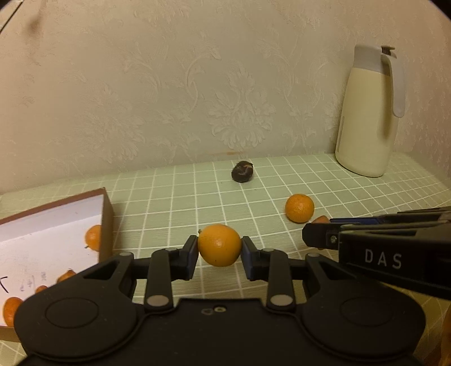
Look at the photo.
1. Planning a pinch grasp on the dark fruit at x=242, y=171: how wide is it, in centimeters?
Close to 3.6 centimeters.
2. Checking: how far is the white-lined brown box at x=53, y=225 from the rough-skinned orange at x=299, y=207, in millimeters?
Approximately 375 millimeters.
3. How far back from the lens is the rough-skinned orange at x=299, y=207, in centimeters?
Maybe 25.3 centimeters.
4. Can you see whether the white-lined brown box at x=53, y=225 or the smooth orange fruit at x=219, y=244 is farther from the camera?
The white-lined brown box is farther.
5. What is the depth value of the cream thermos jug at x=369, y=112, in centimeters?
I'd say 29.8 centimeters.
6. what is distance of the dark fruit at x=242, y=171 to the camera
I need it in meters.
The depth is 0.348 meters.
